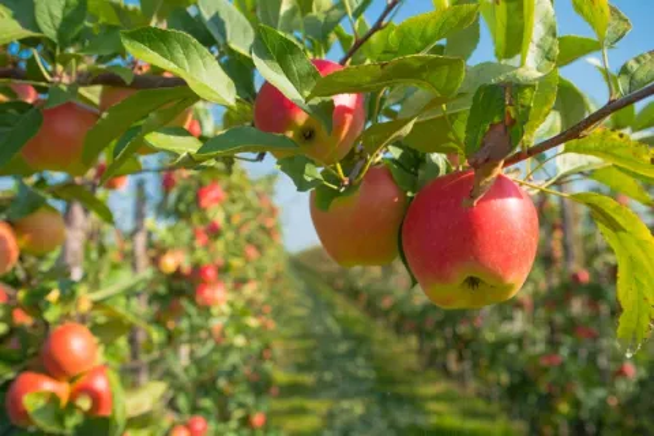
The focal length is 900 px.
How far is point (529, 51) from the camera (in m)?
0.494
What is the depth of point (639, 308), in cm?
53.8
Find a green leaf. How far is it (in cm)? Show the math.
Pixel: (397, 74)
Edge pixels: (316, 85), (463, 70)
Span in pixels = √((463 − 316)² + (85 − 70)²) = 148 px
Physical span ≈ 7.6 cm
Distance = focal length × physical span / span in pixels = 900 × 7.6 / 148 = 46.2 cm
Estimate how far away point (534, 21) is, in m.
0.498
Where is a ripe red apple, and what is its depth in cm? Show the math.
Pixel: (470, 241)
Edge pixels: (405, 250), (537, 232)
Span in pixels = √((537 − 405)² + (250 − 232)²) = 133 px
Physical span ≈ 7.8 cm
Distance = focal length × physical span / span in pixels = 900 × 7.8 / 133 = 52.8 cm
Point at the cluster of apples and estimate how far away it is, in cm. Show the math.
Pixel: (421, 224)
Edge pixels: (255, 112), (522, 284)
Span in pixels = √((522 − 255)² + (284 − 112)²) = 318 px
Physical span ≈ 18.9 cm
Distance = focal length × physical span / span in pixels = 900 × 18.9 / 318 = 53.5 cm
